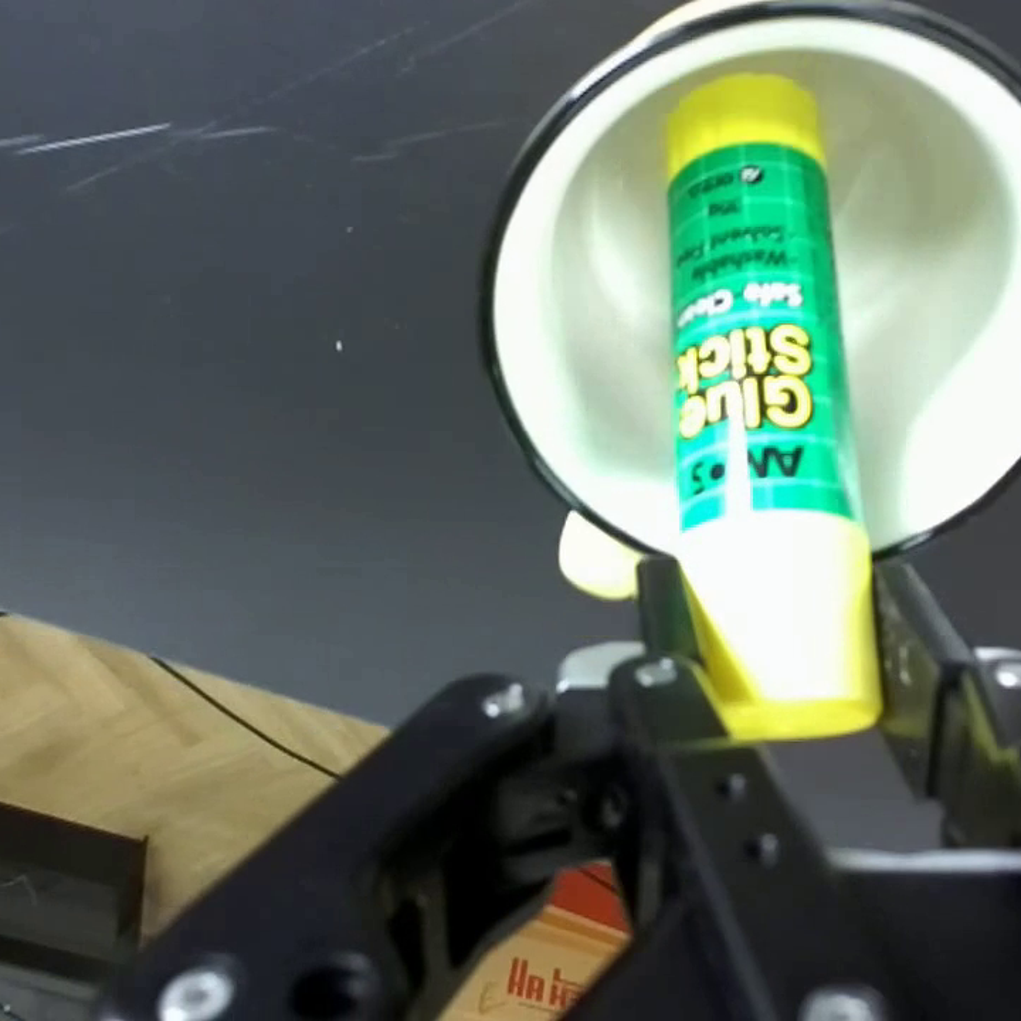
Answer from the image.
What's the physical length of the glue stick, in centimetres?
Estimated 11.3 centimetres.
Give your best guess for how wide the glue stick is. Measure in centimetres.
I'd say 2.8 centimetres.
